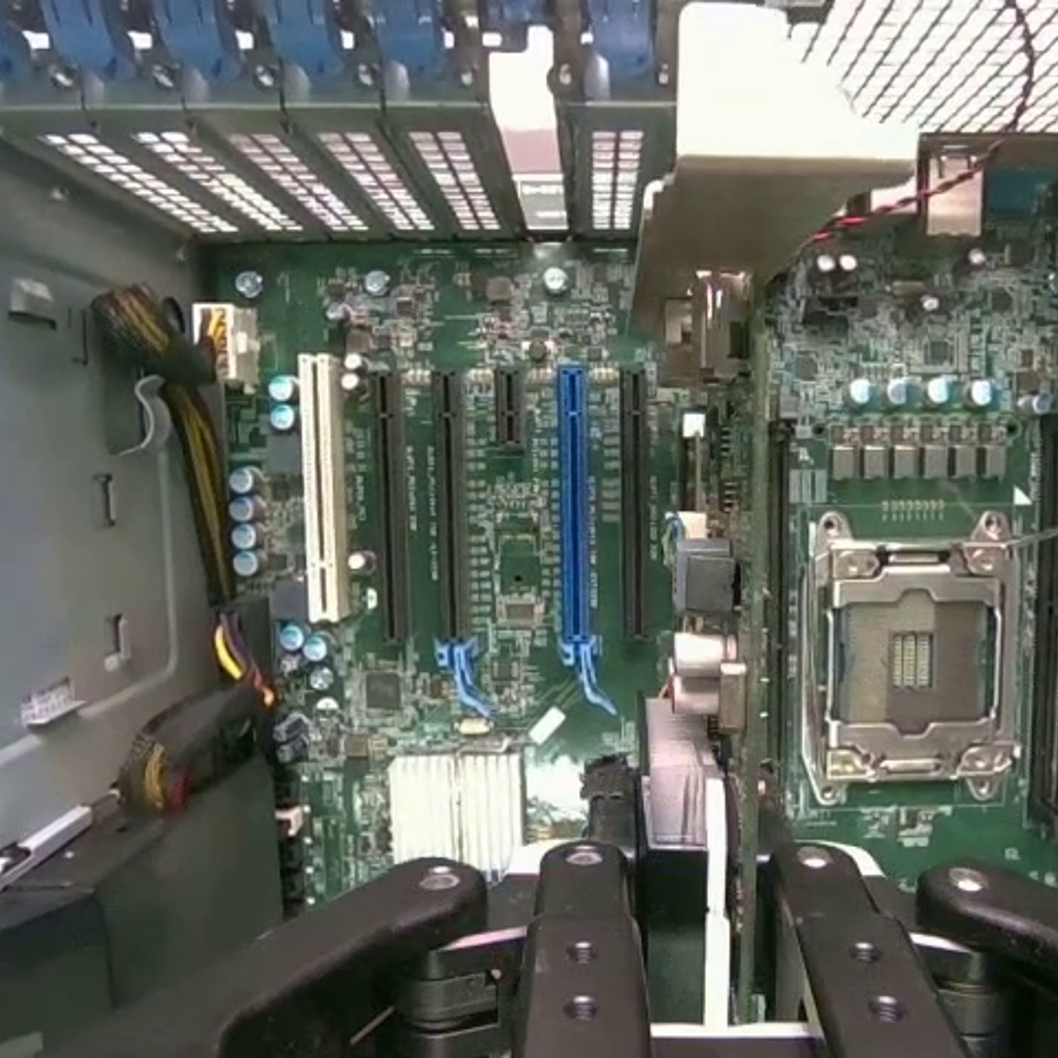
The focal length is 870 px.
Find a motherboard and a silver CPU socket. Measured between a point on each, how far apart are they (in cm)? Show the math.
Motherboard: at (508, 512), depth ≈ 29.3 cm
Silver CPU socket: at (909, 622), depth ≈ 29.8 cm
Gap in the image plane ≈ 14.2 cm
Depth gap = 29.8 - 29.3 = 0.5 cm
Distance = sqrt(gap in the image plane^2 + depth gap^2) = sqrt(14.2^2 + 0.5^2) = 14.2 cm
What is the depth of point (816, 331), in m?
0.291
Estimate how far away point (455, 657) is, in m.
0.285
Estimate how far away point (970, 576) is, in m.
0.297
